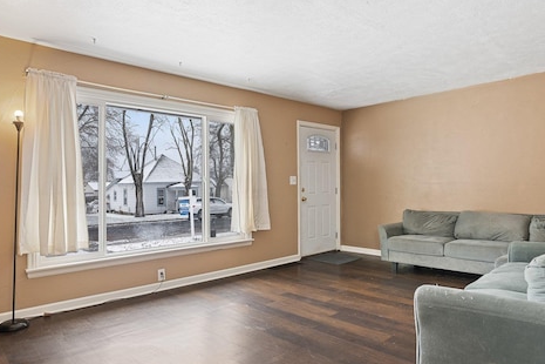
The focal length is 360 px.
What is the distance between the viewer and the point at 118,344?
2.62 meters

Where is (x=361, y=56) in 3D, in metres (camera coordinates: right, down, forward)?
(0.94, -1.32, 3.82)

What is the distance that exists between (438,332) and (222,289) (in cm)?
270

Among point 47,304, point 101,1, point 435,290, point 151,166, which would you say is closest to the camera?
point 435,290

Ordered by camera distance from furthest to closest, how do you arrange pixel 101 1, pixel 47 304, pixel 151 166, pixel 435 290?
1. pixel 151 166
2. pixel 47 304
3. pixel 101 1
4. pixel 435 290

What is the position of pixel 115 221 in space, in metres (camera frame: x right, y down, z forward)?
(-1.71, 0.43, 3.82)

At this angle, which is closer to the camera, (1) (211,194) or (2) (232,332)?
(2) (232,332)

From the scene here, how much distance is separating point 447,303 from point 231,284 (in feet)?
9.46

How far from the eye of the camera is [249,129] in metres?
4.79

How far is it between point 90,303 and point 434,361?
3.13 meters

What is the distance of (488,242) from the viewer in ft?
14.3

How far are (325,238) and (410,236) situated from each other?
5.20ft

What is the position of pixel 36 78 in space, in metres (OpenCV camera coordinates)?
(-2.10, -0.92, 3.14)

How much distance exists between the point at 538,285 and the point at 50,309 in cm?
373

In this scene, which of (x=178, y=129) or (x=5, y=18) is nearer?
(x=5, y=18)

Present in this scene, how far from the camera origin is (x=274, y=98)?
5365 millimetres

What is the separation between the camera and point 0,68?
3.05 m

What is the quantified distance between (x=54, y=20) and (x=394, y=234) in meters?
4.64

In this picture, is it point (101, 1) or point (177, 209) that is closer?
point (101, 1)

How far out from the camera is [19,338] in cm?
270

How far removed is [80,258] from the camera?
3463mm

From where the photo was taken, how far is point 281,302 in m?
3.58

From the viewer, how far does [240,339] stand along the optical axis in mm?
2703
